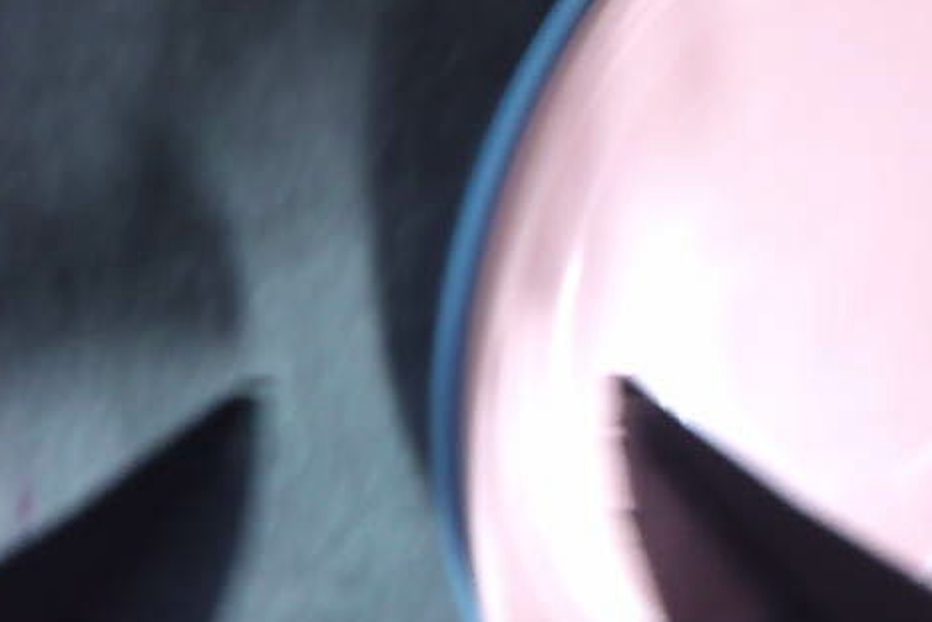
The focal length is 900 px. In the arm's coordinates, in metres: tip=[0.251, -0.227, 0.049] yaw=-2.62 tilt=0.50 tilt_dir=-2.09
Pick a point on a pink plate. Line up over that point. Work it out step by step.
Pink plate: pixel (779, 206)
Where the gripper would land: (373, 353)
Error right in the picture: about 0.078 m
Error up in the picture: about 0.021 m
Picture right, in the arm's axes = (cos(yaw), sin(yaw)) = (cos(-2.62), sin(-2.62)) = (-0.867, -0.498)
Picture up, in the arm's axes = (-sin(yaw), cos(yaw)) = (0.498, -0.867)
Move = error right * picture right + error up * picture up = 0.078 * (-0.867, -0.498) + 0.021 * (0.498, -0.867) = (-0.057, -0.057) m
Goal = tip + move = (0.251, -0.227) + (-0.057, -0.057) = (0.194, -0.284) m
Distance to move = sqrt((-0.057)^2 + (-0.057)^2) = 0.081 m
Lined up to begin with (within 0.02 m)? 0.081 >= 0.02, so no
